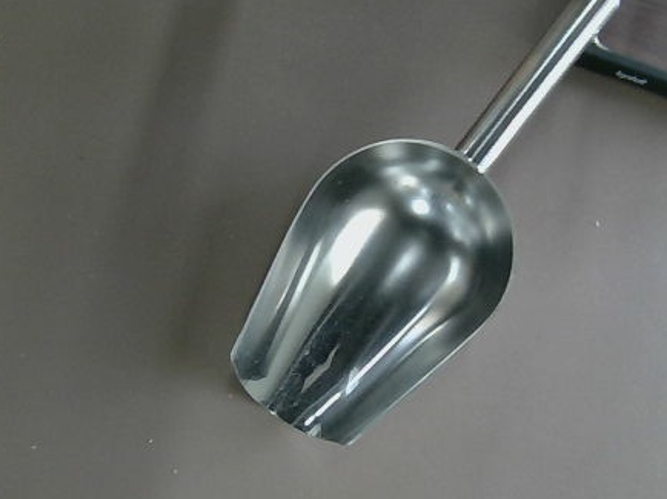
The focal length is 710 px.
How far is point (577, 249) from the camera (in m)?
0.361
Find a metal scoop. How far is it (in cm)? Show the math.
Position in the image: (389, 270)
Endpoints: (261, 404), (574, 60)
Span in the image = sqrt((574 - 261)^2 + (404 - 60)^2) = 465 px
True span ≈ 20.9 cm
Distance from the camera = focal length * true span / span in the image = 710 * 20.9 / 465 = 31.9 cm
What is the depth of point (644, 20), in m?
0.357
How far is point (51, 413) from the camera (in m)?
0.337
